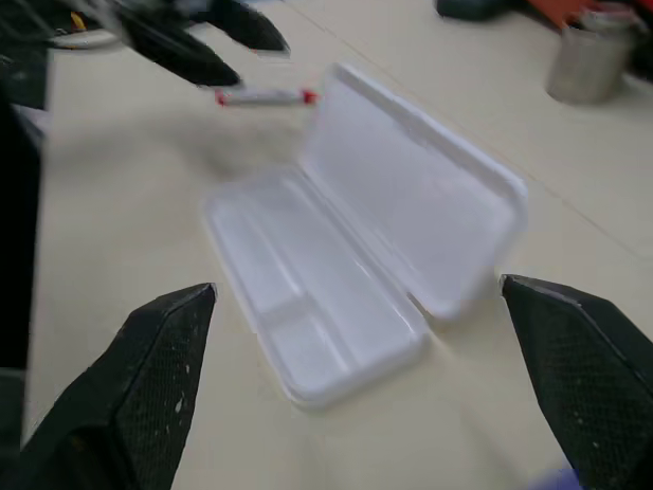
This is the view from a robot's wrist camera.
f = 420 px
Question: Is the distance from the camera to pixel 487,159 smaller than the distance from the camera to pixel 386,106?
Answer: yes

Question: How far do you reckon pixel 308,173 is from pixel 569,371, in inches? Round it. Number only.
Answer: 11

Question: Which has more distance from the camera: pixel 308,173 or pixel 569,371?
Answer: pixel 308,173

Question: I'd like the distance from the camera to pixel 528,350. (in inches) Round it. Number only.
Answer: 4

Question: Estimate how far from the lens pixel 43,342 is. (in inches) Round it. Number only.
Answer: 10

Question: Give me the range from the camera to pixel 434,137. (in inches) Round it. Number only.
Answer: 9

